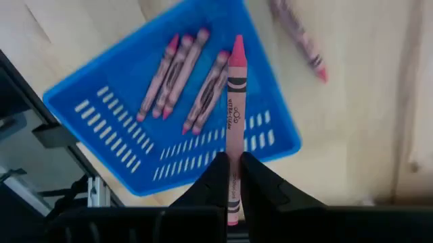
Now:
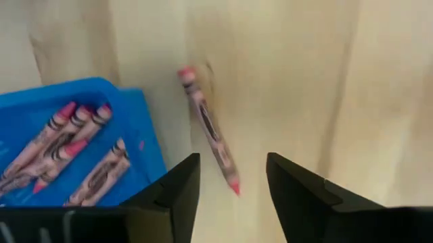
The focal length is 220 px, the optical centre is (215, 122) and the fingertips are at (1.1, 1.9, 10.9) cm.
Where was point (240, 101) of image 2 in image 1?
out of view
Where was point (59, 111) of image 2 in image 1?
[168, 43]
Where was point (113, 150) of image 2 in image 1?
[215, 63]
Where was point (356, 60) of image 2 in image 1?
out of view
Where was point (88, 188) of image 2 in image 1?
[200, 105]
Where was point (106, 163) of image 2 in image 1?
[211, 79]
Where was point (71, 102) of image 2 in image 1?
[175, 35]
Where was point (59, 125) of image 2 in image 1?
[171, 57]
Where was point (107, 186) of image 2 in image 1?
[214, 99]
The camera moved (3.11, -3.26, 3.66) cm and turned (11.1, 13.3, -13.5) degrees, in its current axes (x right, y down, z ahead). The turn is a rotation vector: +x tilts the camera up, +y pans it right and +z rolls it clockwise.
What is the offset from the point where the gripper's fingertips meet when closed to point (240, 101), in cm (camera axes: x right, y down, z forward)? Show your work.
Match in image 1: out of view, so can't triangulate
Estimated depth ~ 13.5 cm
Right of the camera = (x - centre x) * depth / focal length = (240 - 215) * 13.5 / 220 = 1.5 cm
Down from the camera = (y - centre y) * depth / focal length = (101 - 122) * 13.5 / 220 = -1.3 cm
Offset = (right, down, depth) - fingertips = (1.5, -1.3, 13.5) - (1.1, 1.9, 10.9) = (0.4, -3.2, 2.6) cm
Between the fingers? no
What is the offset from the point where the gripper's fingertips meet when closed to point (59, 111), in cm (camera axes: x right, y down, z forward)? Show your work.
Match in image 1: (168, 43)
Lens distortion: small
Corrected for the turn = (168, 43) rotated by (-11.1, -13.3, 13.5) degrees = (131, 70)
Shift in x = 131 - 59 = 72 px
Pixels from centre = 131 - 215 = -84 px
Depth = (focal length * move right - pixels from centre * move ahead) / shift = (220 * 3.11 - (-84) * 3.66) / 72 = (684.2 - (-307.44)) / 72 = 991.64 / 72 = 13.8 cm
Right of the camera = (x - centre x) * depth / focal length = (59 - 215) * 13.8 / 220 = -9.8 cm
Down from the camera = (y - centre y) * depth / focal length = (111 - 122) * 13.8 / 220 = -0.7 cm
Offset = (right, down, depth) - fingertips = (-9.8, -0.7, 13.8) - (1.1, 1.9, 10.9) = (-10.9, -2.6, 2.9) cm
Between the fingers? no
